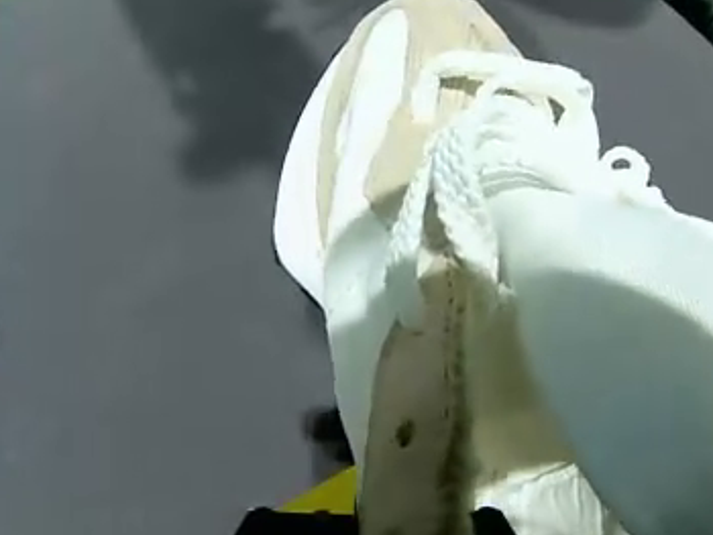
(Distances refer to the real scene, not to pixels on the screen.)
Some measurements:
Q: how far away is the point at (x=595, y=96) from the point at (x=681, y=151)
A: Looks like 6.9 cm.
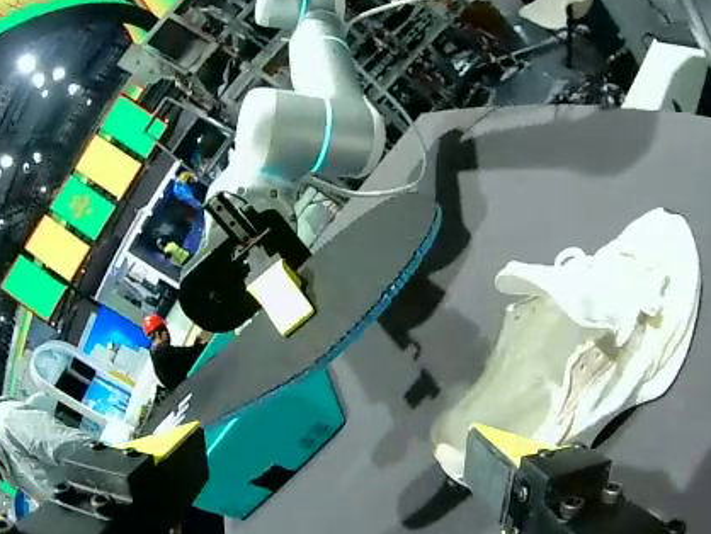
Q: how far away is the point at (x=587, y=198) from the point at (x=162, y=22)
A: Looks like 247.9 cm.
